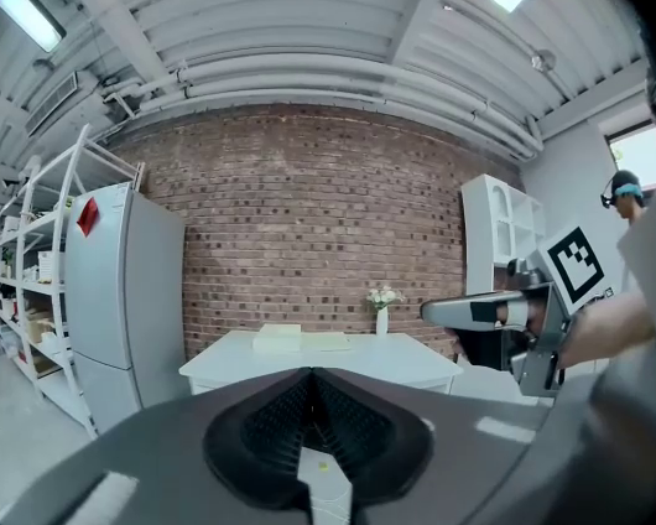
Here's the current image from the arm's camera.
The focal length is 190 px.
**What depth would a depth sensor at the camera report for the desk at (418, 363)?
(a) 0.8 m
(b) 0.3 m
(c) 0.5 m
(d) 1.2 m**
a

**What is the distance between the surface at (230, 190) and the desk at (418, 363), measured point to point?
(a) 1.6 m
(b) 0.9 m**
a

**Does the surface at (317, 276) lie beyond 0.7 m of the camera?
(a) Yes
(b) No**
a

**By how much does the camera's distance to the surface at (337, 146) exceed its distance to the surface at (401, 359)?
(a) 0.8 m
(b) 0.5 m**
b

**What's the depth of the surface at (426, 251) in this frame?
(a) 6.0 m
(b) 12.4 m
(c) 2.9 m
(d) 1.4 m**
d

